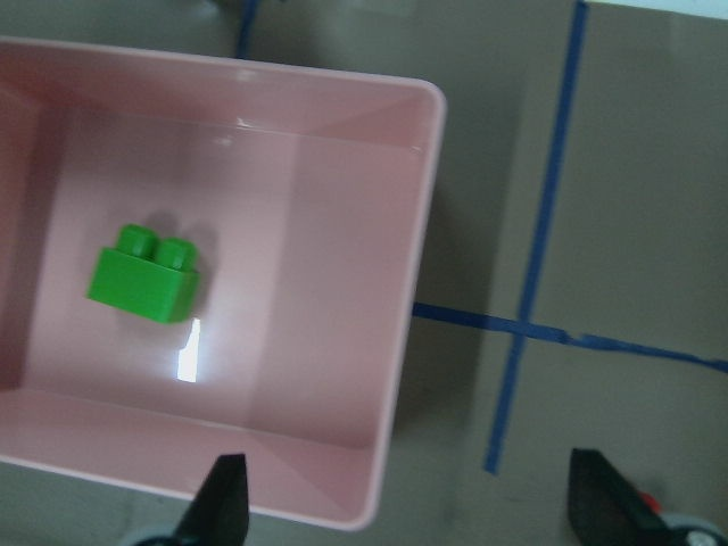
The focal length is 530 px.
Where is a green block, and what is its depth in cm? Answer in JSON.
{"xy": [145, 278], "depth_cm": 35.9}
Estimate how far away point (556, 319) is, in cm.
36.8
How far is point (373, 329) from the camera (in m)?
0.380
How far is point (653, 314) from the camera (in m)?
0.362
